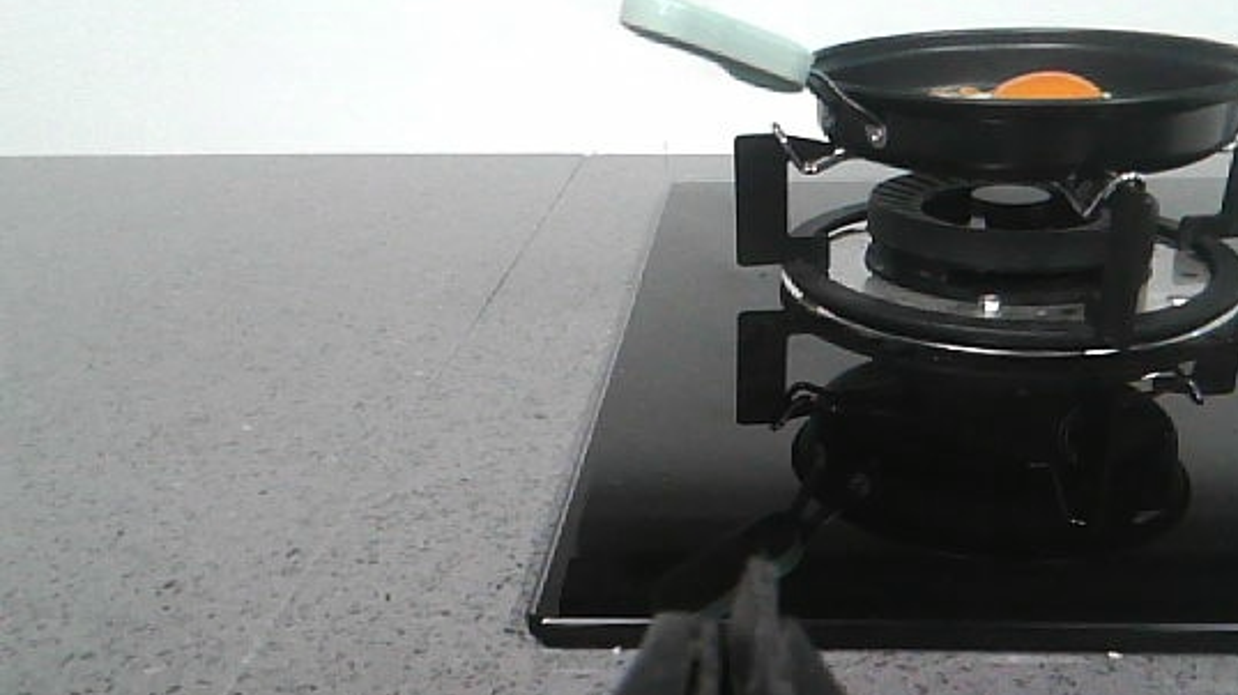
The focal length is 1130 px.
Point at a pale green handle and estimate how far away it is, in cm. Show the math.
Pixel: (716, 35)
Edges: (622, 5), (807, 76)
Span in pixels = sqrt((807 - 622)^2 + (76 - 5)^2) = 198 px
Physical span ≈ 6.2 cm
Depth = focal length * physical span / span in pixels = 1130 * 6.2 / 198 = 35.4 cm
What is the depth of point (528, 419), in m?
0.356
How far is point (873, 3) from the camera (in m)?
0.667
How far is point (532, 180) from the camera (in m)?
0.647
